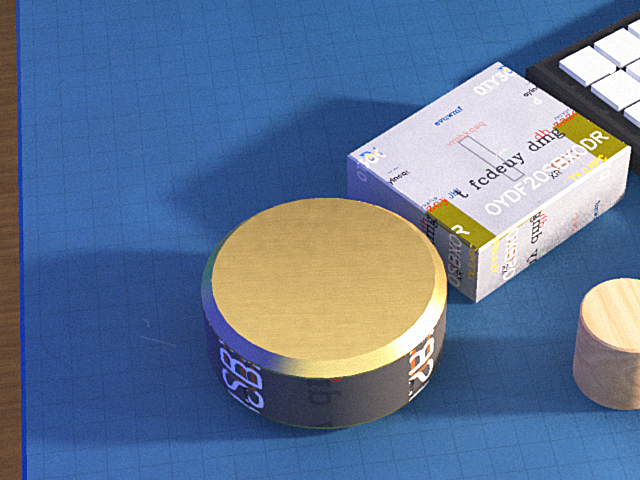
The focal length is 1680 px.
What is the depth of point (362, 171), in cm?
62.7
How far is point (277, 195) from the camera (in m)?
0.655
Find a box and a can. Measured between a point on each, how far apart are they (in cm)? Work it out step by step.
Box: pixel (492, 176), depth ≈ 61.9 cm
Can: pixel (324, 312), depth ≈ 56.4 cm
Offset across the image ≈ 7.8 cm
Depth offset = 61.9 − 56.4 = 5.5 cm
Total distance = √(offset across the image² + depth offset²) = √(7.8² + 5.5²) = 9.5 cm
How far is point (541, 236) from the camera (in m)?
0.619
